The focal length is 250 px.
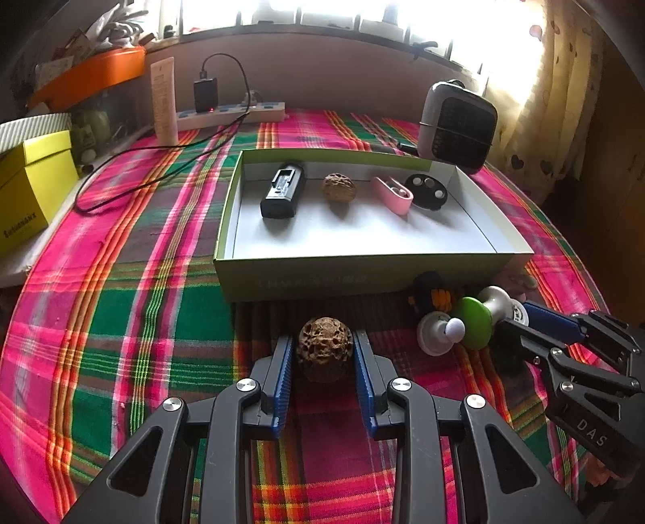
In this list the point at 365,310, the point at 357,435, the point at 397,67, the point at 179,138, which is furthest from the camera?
the point at 397,67

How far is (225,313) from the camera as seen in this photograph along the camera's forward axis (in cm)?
13.7

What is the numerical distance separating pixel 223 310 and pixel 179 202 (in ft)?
0.441

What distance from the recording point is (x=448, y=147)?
288 millimetres

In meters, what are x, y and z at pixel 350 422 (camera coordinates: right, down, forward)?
(0.014, 0.072, 0.105)

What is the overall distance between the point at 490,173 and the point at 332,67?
16.68 inches

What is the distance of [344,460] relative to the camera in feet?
0.303

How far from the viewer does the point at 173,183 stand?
8.75 inches

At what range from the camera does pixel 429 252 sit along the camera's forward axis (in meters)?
0.131

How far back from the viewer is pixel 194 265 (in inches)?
6.16

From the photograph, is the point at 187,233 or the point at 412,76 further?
the point at 412,76

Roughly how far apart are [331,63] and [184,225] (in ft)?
1.739

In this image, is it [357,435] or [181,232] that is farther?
[181,232]

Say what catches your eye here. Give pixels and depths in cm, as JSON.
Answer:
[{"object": "pink clip", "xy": [393, 193], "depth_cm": 20.9}, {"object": "black round fob", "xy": [426, 192], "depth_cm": 22.0}, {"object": "carved walnut", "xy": [324, 347], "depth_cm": 10.3}, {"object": "charger", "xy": [206, 95], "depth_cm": 33.3}, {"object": "tall tube", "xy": [164, 101], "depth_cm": 23.6}, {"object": "bench", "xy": [121, 305], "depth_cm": 12.7}]

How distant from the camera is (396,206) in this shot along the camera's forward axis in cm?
21.2

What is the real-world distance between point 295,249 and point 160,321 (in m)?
0.103

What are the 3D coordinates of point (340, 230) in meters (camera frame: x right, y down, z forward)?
(0.014, -0.034, 0.192)

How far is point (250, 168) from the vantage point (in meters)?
0.218
